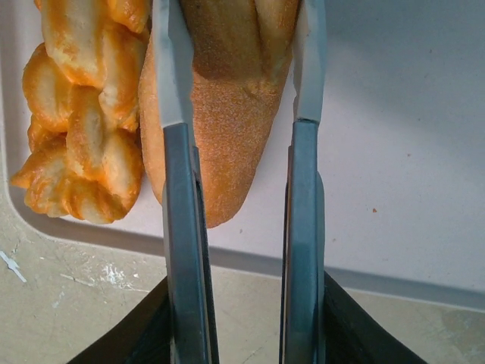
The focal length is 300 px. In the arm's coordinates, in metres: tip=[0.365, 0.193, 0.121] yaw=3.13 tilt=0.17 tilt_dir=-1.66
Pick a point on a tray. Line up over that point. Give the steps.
Tray: pixel (394, 152)
Going straight down, the gripper lands at: (245, 203)
Offset right in the image ≈ 0.098 m
Offset up in the image ≈ 0.018 m
Image right, in the arm's axes = (cos(yaw), sin(yaw)) = (cos(3.13), sin(3.13)) = (-1.000, 0.012)
Image up, in the arm's axes = (-sin(yaw), cos(yaw)) = (-0.012, -1.000)
Move = offset right × image right + offset up × image up = 0.098 × (-1.000, 0.012) + 0.018 × (-0.012, -1.000) = (-0.098, -0.017) m
New position = tip + move = (0.365, 0.193) + (-0.098, -0.017) = (0.267, 0.176) m
Length of the move = √((-0.098)² + (-0.017)²) = 0.099 m
Lined up already (within 0.02 m)? 0.099 ≥ 0.02, so no
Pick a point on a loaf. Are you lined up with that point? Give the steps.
Loaf: pixel (236, 113)
Going straight down, the gripper lands at: (245, 203)
Offset right in the image ≈ -0.004 m
Offset up in the image ≈ 0.049 m
Image right, in the arm's axes = (cos(yaw), sin(yaw)) = (cos(3.13), sin(3.13)) = (-1.000, 0.012)
Image up, in the arm's axes = (-sin(yaw), cos(yaw)) = (-0.012, -1.000)
Move = offset right × image right + offset up × image up = -0.004 × (-1.000, 0.012) + 0.049 × (-0.012, -1.000) = (0.003, -0.049) m
New position = tip + move = (0.365, 0.193) + (0.003, -0.049) = (0.368, 0.144) m
Length of the move = √(0.003² + (-0.049)²) = 0.049 m
Lined up (within 0.02 m)? 0.049 ≥ 0.02, so no
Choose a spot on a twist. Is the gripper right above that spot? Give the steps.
Twist: pixel (84, 129)
Going straight down, the gripper lands at: (245, 203)
Offset right in the image ≈ -0.088 m
Offset up in the image ≈ 0.039 m
Image right, in the arm's axes = (cos(yaw), sin(yaw)) = (cos(3.13), sin(3.13)) = (-1.000, 0.012)
Image up, in the arm's axes = (-sin(yaw), cos(yaw)) = (-0.012, -1.000)
Move = offset right × image right + offset up × image up = -0.088 × (-1.000, 0.012) + 0.039 × (-0.012, -1.000) = (0.088, -0.040) m
New position = tip + move = (0.365, 0.193) + (0.088, -0.040) = (0.453, 0.153) m
Length of the move = √(0.088² + (-0.040)²) = 0.097 m
Lined up (within 0.02 m)? 0.097 ≥ 0.02, so no
